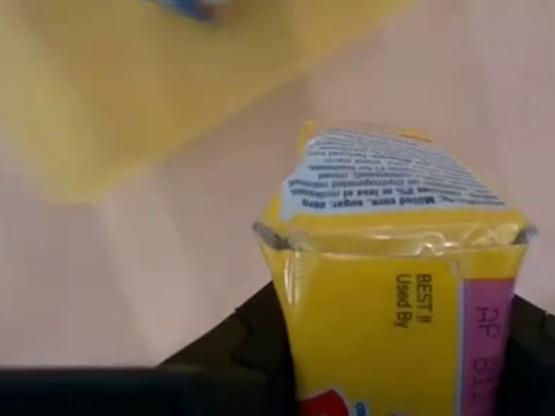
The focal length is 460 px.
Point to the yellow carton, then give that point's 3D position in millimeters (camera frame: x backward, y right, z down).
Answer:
(380, 298), at (-63, 15, 13)

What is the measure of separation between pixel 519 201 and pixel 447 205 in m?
0.22

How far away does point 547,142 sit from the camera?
245 mm

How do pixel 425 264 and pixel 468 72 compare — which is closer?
pixel 425 264

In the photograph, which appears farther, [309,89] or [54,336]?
[54,336]

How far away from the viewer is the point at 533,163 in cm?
24.8

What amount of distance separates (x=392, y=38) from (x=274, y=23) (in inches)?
2.56

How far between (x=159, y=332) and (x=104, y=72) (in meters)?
0.16

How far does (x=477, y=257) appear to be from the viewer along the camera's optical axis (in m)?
0.06

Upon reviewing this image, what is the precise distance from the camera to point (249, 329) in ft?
0.23

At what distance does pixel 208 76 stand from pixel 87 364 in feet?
0.65

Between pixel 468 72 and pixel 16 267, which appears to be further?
pixel 16 267

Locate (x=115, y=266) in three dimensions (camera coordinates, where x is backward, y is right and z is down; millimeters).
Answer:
(-289, -96, 35)

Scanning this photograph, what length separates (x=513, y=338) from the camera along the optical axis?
64 mm

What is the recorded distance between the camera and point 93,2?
257mm

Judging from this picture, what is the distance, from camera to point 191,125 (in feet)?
0.87

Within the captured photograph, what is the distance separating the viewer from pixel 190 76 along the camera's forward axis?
260 mm

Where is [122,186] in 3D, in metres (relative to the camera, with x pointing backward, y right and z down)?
(-0.278, -0.088, -0.013)
